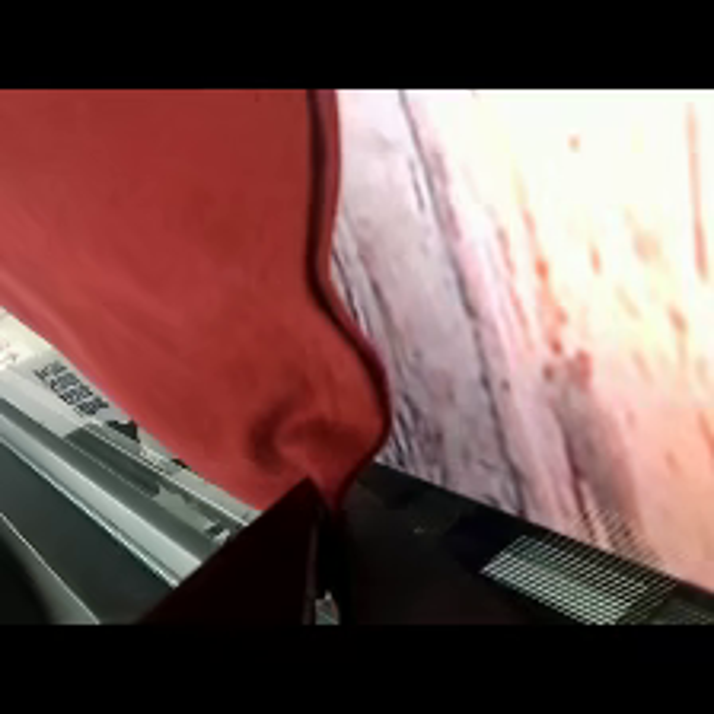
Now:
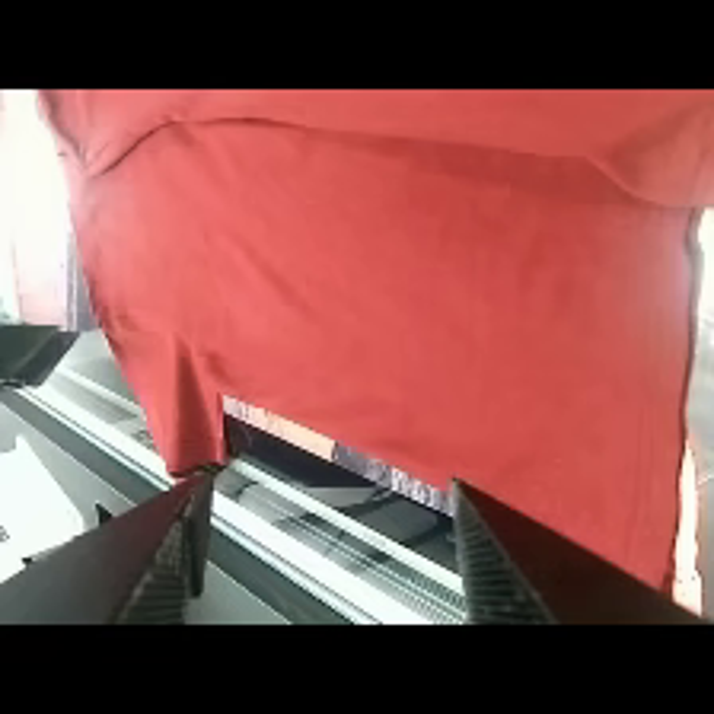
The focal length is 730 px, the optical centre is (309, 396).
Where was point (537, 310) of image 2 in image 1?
out of view
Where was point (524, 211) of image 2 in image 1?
out of view
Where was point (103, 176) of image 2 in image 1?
out of view
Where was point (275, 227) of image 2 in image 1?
out of view
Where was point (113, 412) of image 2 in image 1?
out of view
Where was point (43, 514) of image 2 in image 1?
out of view
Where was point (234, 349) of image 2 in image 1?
out of view
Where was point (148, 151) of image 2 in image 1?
out of view
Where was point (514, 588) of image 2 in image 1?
on the gripper
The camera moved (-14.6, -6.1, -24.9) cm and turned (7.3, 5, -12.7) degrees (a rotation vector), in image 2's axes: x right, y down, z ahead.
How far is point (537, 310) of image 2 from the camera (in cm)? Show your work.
In image 1: out of view, so can't triangulate
Depth ≈ 36.9 cm
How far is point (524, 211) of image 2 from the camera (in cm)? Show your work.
In image 1: out of view, so can't triangulate
Depth ≈ 36.4 cm
